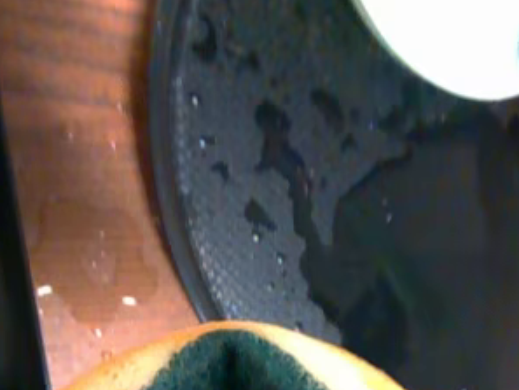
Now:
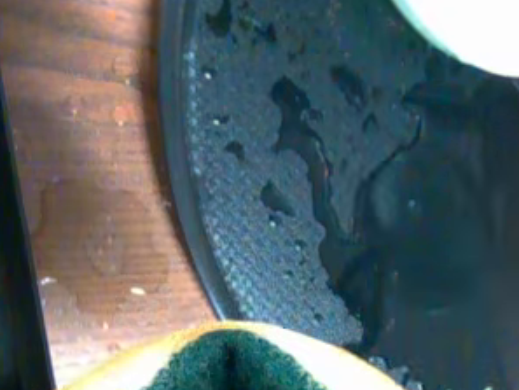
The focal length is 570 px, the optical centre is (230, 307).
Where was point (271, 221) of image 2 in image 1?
[254, 235]
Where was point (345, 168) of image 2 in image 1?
[324, 186]
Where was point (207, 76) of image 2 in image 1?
[193, 100]
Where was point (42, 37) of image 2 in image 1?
[40, 67]
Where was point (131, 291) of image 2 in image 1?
[123, 301]
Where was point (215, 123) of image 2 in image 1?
[201, 144]
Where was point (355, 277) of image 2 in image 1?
[335, 287]
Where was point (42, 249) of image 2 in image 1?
[41, 262]
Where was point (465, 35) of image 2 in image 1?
[438, 60]
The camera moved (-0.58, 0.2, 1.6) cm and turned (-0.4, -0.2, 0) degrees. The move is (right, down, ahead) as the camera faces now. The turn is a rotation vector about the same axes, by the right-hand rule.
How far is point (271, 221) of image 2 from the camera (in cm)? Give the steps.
In image 1: (254, 235)
Lens distortion: small
With the camera's turn undone = (254, 235) rotated by (0.4, 0.2, 0) degrees = (256, 231)
Parallax in x = 256 − 271 = -15 px
Pixels from centre = 256 − 230 = 26 px
Depth = (focal length × move right − pixels from centre × move ahead) ÷ parallax = (570 × (-0.58) − 26 × 1.6) ÷ (-15) = (-330.6 − 41.6) ÷ (-15) = -372.2 ÷ (-15) = 24.8 cm
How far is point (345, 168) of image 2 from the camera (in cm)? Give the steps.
In image 1: (324, 186)
Lens distortion: small
With the camera's turn undone = (324, 186) rotated by (0.4, 0.2, 0) degrees = (326, 182)
Parallax in x = 326 − 345 = -19 px
Pixels from centre = 326 − 230 = 96 px
Depth = (focal length × move right − pixels from centre × move ahead) ÷ parallax = (570 × (-0.58) − 96 × 1.6) ÷ (-19) = (-330.6 − 153.6) ÷ (-19) = -484.2 ÷ (-19) = 25.5 cm
